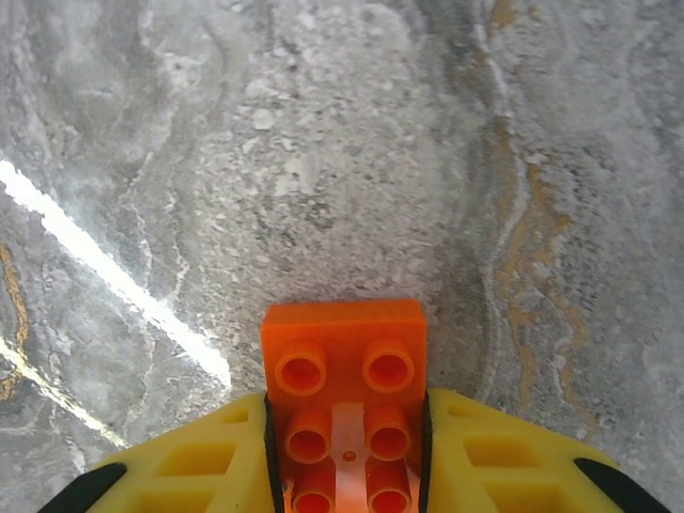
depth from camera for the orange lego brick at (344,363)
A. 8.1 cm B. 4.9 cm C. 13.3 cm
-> A
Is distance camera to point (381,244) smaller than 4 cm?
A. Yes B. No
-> B
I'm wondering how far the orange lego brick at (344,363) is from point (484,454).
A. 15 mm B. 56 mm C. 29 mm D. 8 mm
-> C
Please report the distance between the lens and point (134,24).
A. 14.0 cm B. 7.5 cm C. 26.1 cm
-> B
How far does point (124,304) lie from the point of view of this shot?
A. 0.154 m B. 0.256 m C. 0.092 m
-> C
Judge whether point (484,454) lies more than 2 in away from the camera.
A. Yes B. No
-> A
